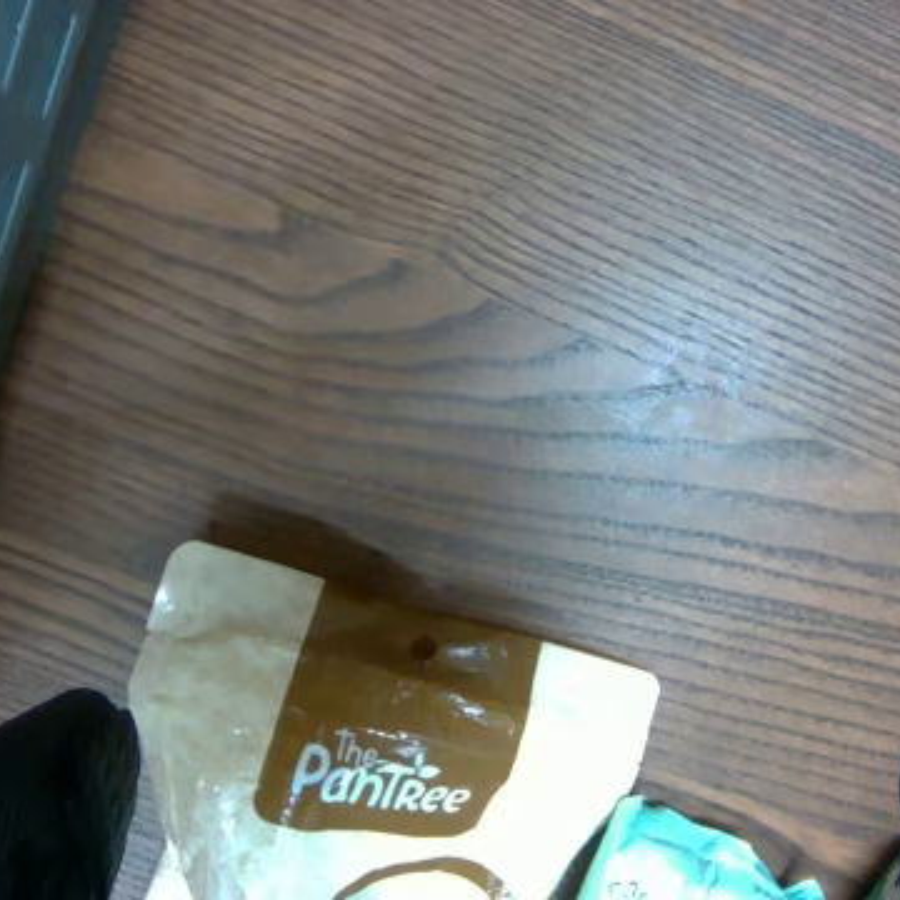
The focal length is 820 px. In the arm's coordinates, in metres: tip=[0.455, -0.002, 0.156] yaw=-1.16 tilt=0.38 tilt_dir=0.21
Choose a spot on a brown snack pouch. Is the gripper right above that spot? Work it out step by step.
Brown snack pouch: at (393, 746)
Going straight down, the gripper lands at: (467, 518)
Gap right in the image ≈ -0.021 m
Gap up in the image ≈ -0.059 m
Image right, in the arm's axes = (cos(yaw), sin(yaw)) = (cos(-1.16), sin(-1.16)) = (0.399, -0.917)
Image up, in the arm's axes = (-sin(yaw), cos(yaw)) = (0.917, 0.399)
Move = gap right × image right + gap up × image up = -0.021 × (0.399, -0.917) + (-0.059) × (0.917, 0.399) = (-0.062, -0.004) m
New position = tip + move = (0.455, -0.002) + (-0.062, -0.004) = (0.393, -0.006) m
Length of the move = √((-0.062)² + (-0.004)²) = 0.062 m
Lined up (within 0.02 m)? 0.062 ≥ 0.02, so no
